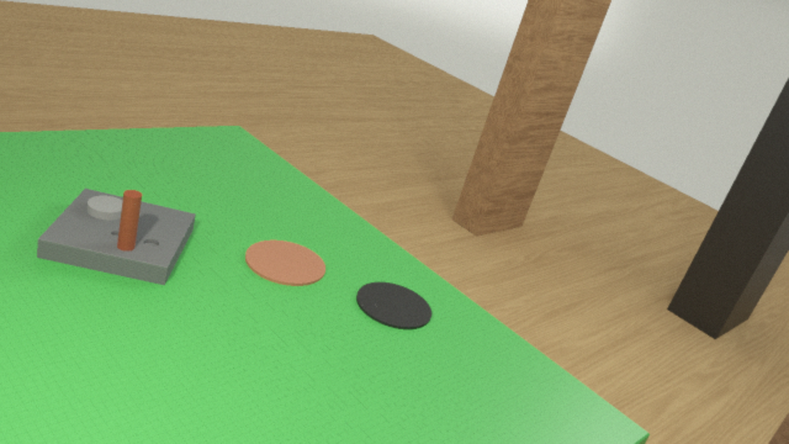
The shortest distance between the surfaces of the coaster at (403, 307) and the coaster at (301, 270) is 49 mm.
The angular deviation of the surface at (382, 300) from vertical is 90 deg.
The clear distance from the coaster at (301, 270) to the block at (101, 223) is 74 mm.
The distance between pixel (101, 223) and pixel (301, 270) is 241 mm.
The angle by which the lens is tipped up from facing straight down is 65 deg.
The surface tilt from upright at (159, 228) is 90 deg.
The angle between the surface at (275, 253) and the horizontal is 0 deg.
